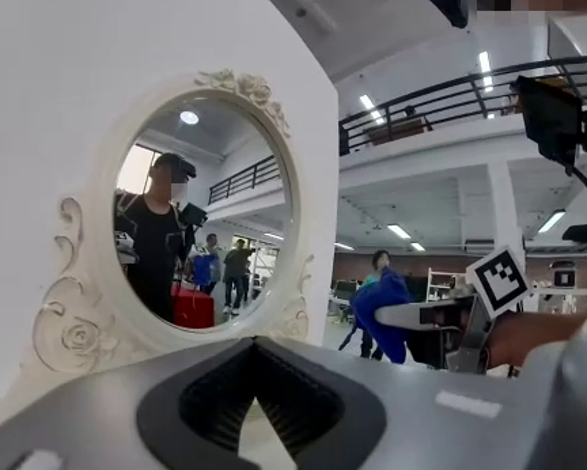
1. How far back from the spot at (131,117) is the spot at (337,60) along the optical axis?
3.08 m
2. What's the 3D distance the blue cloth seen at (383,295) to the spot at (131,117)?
0.50 m
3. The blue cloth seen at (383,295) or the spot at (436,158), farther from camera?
the spot at (436,158)
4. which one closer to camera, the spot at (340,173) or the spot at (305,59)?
the spot at (305,59)
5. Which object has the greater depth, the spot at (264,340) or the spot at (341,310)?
the spot at (341,310)
